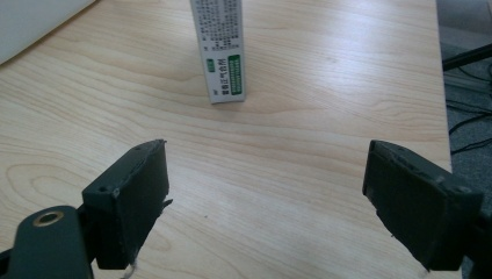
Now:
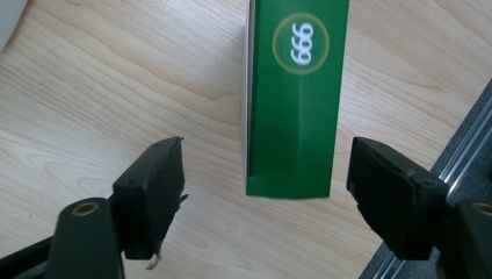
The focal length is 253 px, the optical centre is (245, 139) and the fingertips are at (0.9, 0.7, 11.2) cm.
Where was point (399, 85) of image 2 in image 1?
[360, 54]
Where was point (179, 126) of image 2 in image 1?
[147, 103]
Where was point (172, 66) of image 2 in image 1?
[146, 64]
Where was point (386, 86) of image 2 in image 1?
[349, 56]
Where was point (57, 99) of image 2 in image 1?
[27, 96]
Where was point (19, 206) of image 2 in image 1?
out of view
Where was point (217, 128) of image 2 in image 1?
[187, 101]
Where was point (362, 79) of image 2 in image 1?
[323, 54]
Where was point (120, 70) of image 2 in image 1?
[98, 71]
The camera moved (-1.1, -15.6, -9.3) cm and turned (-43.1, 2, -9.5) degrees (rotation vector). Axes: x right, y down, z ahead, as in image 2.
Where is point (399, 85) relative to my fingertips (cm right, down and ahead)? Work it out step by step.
Same point in image 1: (360, 54)
Lens distortion: small
With the camera's turn undone = (360, 54) rotated by (43.1, -2, 9.5) degrees = (492, -262)
Parallax in y = -262 − 85 = -347 px
Pixels from centre = -262 − 139 = -401 px
Depth = (focal length × move down − pixels from centre × move ahead) / parallax = (253 × (-15.6) − (-401) × (-9.3)) / (-347) = (-3946.8 − 3729.3) / (-347) = -7676.1 / (-347) = 22.1 cm
Right of the camera = (x − centre x) × depth / focal length = (399 − 245) × 22.1 / 253 = 13.5 cm
Down from the camera = (y − centre y) × depth / focal length = (85 − 139) × 22.1 / 253 = -4.7 cm
Offset = (right, down, depth) − fingertips = (13.5, -4.7, 22.1) − (0.9, 0.7, 11.2) = (12.6, -5.4, 10.9) cm
Would closing now pinch that exact spot? no
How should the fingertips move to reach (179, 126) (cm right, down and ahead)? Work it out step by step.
Same point in image 1: (147, 103)
Lens distortion: small
With the camera's turn undone = (147, 103) rotated by (43.1, -2, 9.5) degrees = (105, -215)
Parallax in y = -215 − 126 = -341 px
Pixels from centre = -215 − 139 = -354 px
Depth = (focal length × move down − pixels from centre × move ahead) / parallax = (253 × (-15.6) − (-354) × (-9.3)) / (-341) = (-3946.8 − 3292.2) / (-341) = -7239 / (-341) = 21.2 cm
Right of the camera = (x − centre x) × depth / focal length = (179 − 245) × 21.2 / 253 = -5.5 cm
Down from the camera = (y − centre y) × depth / focal length = (126 − 139) × 21.2 / 253 = -1.1 cm
Offset = (right, down, depth) − fingertips = (-5.5, -1.1, 21.2) − (0.9, 0.7, 11.2) = (-6.4, -1.8, 10.0) cm
Would closing now pinch that exact spot? no
